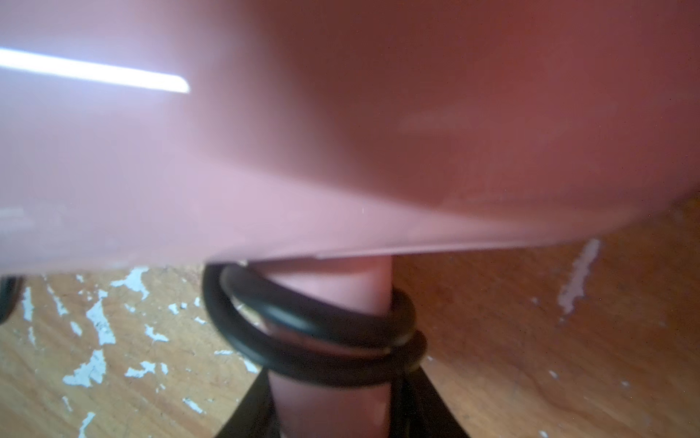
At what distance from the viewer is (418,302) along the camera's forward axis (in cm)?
10.3

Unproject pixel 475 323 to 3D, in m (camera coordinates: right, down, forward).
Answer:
(0.055, 0.042, 0.101)

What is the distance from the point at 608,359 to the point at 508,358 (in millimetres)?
35

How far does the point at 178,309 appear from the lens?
0.12m

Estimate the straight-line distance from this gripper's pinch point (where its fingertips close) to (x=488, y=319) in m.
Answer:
0.06

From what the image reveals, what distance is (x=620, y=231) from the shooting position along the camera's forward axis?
86 mm

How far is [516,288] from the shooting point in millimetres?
96

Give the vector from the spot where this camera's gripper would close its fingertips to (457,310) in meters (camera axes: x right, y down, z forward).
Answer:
(0.047, -0.013, 0.006)

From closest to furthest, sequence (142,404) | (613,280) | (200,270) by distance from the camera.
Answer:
(613,280) < (200,270) < (142,404)

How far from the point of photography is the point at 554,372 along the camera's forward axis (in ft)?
0.33

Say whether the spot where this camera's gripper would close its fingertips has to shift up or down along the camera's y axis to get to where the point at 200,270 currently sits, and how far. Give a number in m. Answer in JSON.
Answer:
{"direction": "up", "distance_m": 0.025}

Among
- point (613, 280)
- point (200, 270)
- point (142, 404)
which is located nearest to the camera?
point (613, 280)

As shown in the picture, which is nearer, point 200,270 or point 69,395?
point 200,270

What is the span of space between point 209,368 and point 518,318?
0.479 ft

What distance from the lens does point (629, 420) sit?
0.322 feet

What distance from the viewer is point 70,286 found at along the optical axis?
0.427 ft

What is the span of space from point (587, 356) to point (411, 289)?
0.07m

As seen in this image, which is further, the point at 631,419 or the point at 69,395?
the point at 69,395

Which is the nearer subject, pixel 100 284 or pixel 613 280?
pixel 613 280

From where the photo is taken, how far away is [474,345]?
0.10m

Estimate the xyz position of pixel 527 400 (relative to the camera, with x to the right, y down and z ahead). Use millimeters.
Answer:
(78, 73, 103)

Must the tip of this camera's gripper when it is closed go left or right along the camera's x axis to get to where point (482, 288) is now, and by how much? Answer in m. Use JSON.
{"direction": "right", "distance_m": 0.056}

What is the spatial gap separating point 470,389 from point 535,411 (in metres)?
0.03

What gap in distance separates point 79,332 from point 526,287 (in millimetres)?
223

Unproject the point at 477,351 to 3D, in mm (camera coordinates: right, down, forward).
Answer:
(57, 54, 103)

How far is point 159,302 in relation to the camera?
0.404ft

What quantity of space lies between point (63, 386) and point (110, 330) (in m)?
0.06
